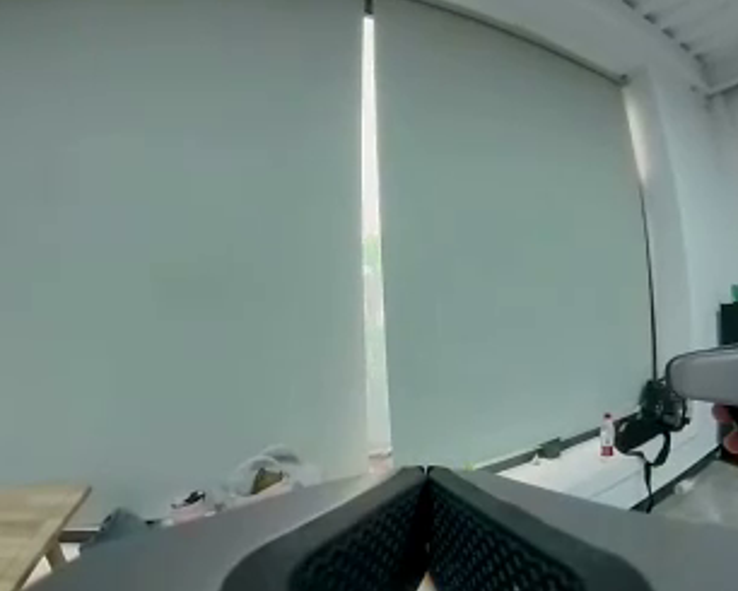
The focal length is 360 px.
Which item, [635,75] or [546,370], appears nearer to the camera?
[546,370]

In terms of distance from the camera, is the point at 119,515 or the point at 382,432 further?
the point at 382,432

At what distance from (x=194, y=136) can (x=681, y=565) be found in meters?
1.398

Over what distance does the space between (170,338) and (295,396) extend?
43.8 cm

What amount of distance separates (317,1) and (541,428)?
6.903 feet

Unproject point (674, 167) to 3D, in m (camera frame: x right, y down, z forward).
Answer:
(1.751, -0.751, 1.610)

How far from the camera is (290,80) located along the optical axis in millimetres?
1239

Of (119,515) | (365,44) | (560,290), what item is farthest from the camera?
(560,290)

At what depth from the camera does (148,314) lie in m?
1.066

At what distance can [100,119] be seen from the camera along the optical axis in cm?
102.9

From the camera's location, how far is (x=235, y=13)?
1.179m

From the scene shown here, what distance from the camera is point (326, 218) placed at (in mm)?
1258

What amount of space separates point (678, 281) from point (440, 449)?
1.670 m

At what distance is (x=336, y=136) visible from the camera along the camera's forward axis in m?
1.281

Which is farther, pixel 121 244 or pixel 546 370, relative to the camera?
pixel 546 370

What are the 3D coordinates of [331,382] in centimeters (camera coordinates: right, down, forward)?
(-13.0, 29.6, 123.2)

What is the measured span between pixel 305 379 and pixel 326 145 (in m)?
0.827

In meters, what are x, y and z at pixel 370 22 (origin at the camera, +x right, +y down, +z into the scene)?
(-0.024, -1.167, 1.345)

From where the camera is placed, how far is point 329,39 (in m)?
1.291

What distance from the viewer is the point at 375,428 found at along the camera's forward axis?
1.283m

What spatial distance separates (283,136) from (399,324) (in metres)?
0.787

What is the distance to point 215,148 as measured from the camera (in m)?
1.153

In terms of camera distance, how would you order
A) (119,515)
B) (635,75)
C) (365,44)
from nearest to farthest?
(119,515) < (365,44) < (635,75)
